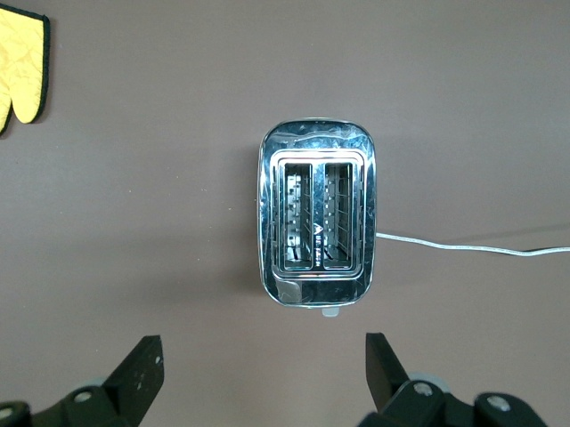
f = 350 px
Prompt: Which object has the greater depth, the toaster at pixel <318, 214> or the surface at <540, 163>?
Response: surface at <540, 163>

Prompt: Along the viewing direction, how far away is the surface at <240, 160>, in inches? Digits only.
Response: 24.4

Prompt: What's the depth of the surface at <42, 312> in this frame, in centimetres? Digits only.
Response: 63.5

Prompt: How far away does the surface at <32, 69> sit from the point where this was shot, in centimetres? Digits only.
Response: 58.3

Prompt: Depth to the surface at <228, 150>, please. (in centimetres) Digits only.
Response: 61.8

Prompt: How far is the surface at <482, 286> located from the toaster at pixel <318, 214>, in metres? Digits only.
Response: 0.406

